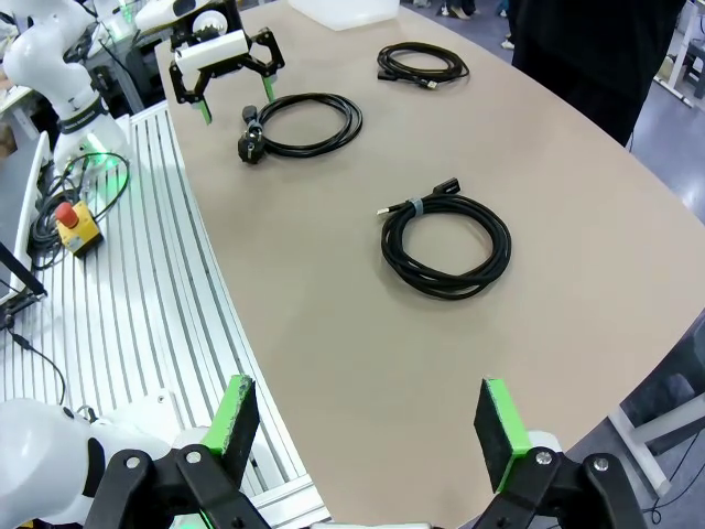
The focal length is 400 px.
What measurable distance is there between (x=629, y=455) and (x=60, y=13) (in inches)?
75.67

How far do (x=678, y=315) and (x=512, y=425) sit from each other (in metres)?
0.404

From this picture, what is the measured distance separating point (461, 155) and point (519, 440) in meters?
0.459

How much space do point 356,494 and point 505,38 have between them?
3.346 meters

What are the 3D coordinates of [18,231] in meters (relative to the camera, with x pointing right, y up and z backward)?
(-0.734, 0.091, -0.643)

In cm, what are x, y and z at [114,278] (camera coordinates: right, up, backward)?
(-42.7, -0.8, -62.3)

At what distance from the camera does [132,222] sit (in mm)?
695

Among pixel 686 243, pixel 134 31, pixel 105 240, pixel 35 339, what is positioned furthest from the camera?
pixel 134 31

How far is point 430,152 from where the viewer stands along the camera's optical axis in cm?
50.4

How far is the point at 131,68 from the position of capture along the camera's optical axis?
1828 mm

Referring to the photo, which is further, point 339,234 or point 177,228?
point 177,228

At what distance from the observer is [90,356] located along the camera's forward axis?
21.33 inches

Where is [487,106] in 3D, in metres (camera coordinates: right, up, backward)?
(0.209, 0.260, -0.559)

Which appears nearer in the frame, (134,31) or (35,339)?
(35,339)

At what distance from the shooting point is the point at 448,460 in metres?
0.301

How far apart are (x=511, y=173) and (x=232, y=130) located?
415mm

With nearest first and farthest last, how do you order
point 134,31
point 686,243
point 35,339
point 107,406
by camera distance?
1. point 686,243
2. point 107,406
3. point 35,339
4. point 134,31

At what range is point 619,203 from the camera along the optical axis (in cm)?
43.6

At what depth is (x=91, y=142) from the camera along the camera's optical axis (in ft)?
2.476

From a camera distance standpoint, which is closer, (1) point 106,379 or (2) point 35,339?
(1) point 106,379

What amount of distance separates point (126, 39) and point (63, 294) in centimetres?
151.7

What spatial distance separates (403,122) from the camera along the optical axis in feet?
1.784

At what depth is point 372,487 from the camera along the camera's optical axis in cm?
29.5
